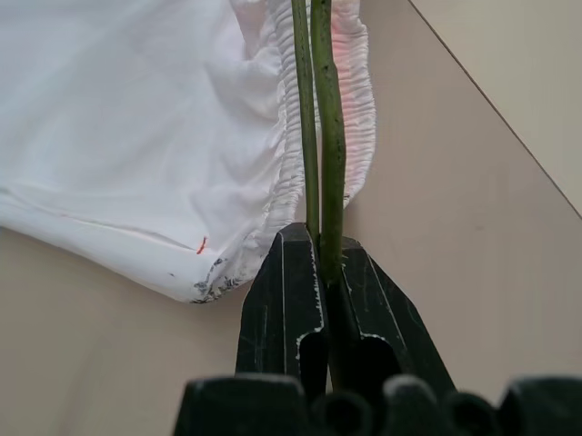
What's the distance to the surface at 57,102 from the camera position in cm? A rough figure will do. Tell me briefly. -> The distance from the camera to the surface at 57,102 is 21 centimetres.
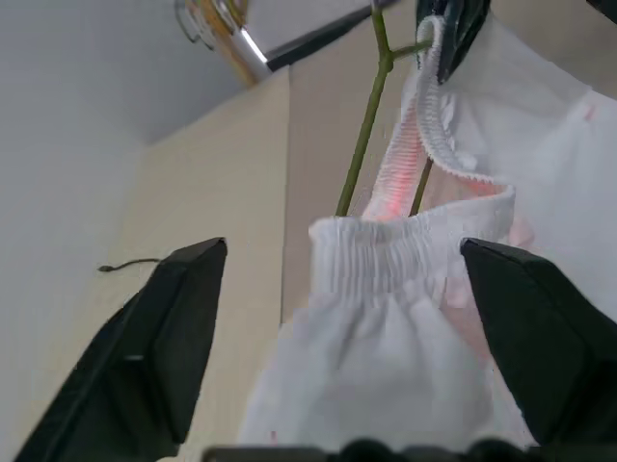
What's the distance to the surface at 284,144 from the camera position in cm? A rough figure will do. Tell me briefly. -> The distance from the camera to the surface at 284,144 is 56 centimetres.
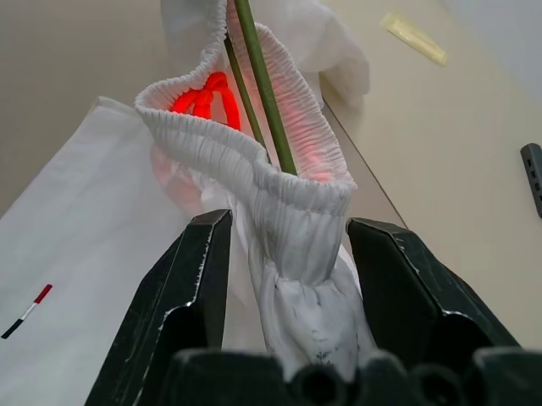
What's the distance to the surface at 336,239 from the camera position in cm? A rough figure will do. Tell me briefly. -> The distance from the camera to the surface at 336,239 is 8 centimetres.
